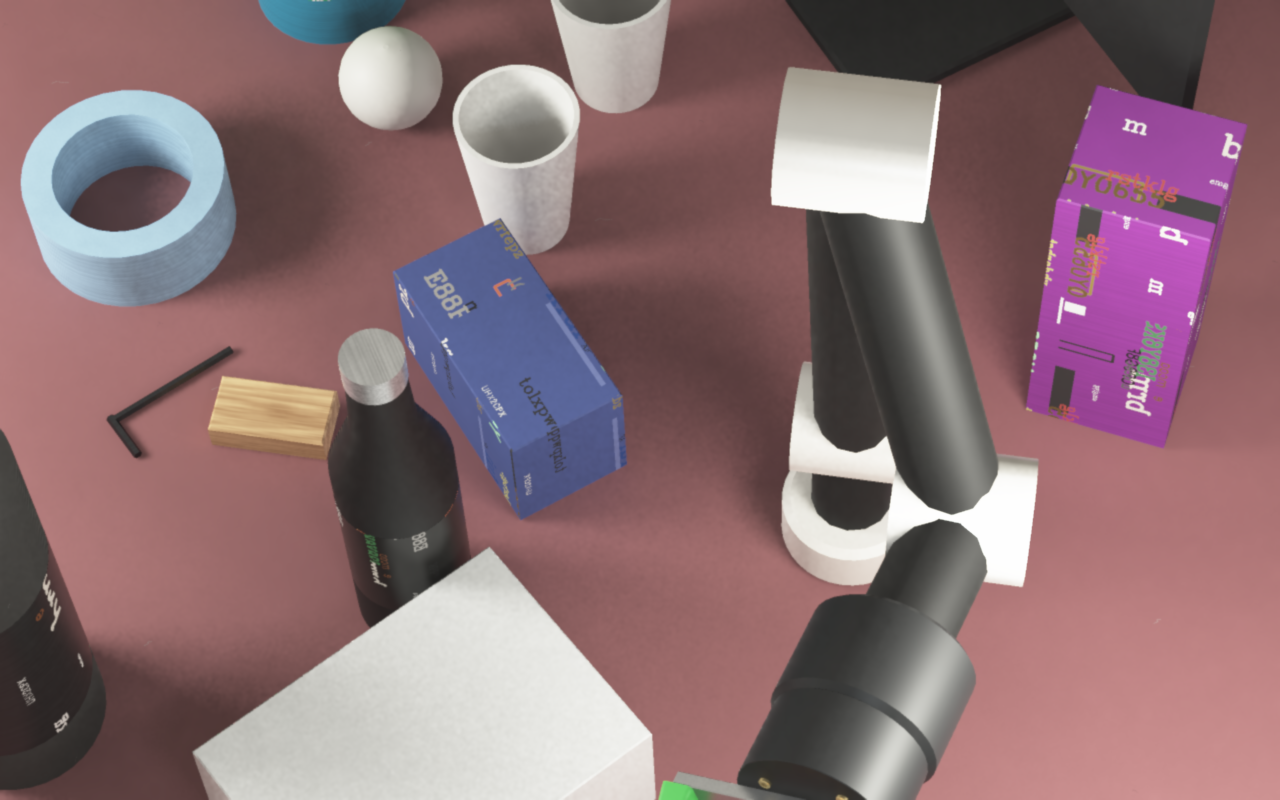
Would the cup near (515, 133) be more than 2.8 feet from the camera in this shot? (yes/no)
yes
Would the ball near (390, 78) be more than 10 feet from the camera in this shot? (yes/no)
no
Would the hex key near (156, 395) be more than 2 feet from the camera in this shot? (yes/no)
yes
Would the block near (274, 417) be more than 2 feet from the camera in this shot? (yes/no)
yes
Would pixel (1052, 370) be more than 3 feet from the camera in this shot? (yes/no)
yes
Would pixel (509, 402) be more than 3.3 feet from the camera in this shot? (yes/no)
yes
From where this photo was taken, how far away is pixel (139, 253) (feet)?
5.5 feet
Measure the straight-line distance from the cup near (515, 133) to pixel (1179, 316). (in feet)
1.2 feet
